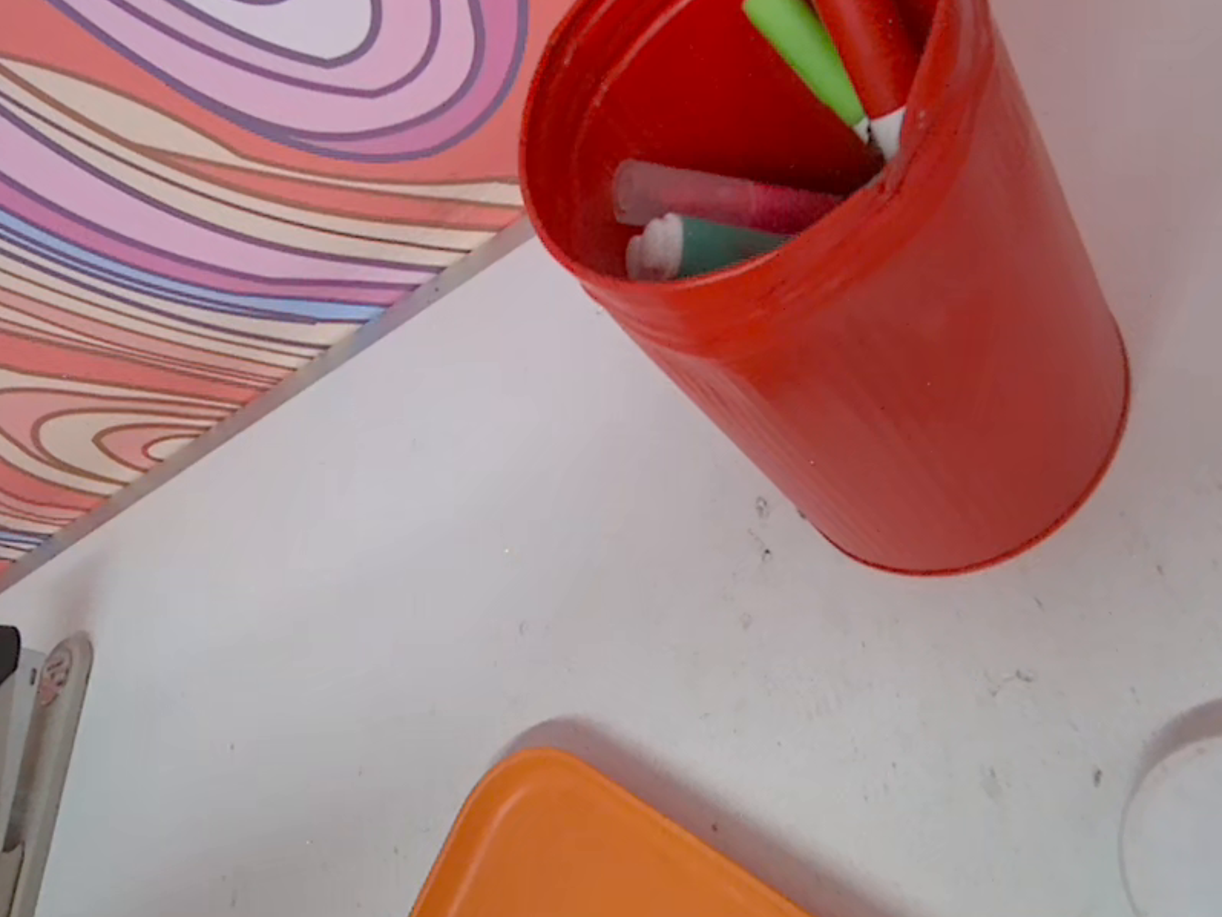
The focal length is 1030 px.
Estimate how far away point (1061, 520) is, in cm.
29.1
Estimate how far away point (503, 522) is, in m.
0.423
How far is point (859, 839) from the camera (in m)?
0.290
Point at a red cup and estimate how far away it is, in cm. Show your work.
Position in the image: (911, 365)
Edges: (607, 312), (1041, 143)
Size in the image = √((1041 − 607)² + (312 − 143)²) = 466 px
Real size ≈ 9.7 cm
Distance from the camera = focal length × real size ÷ size in the image = 1030 × 9.7 ÷ 466 = 21.4 cm
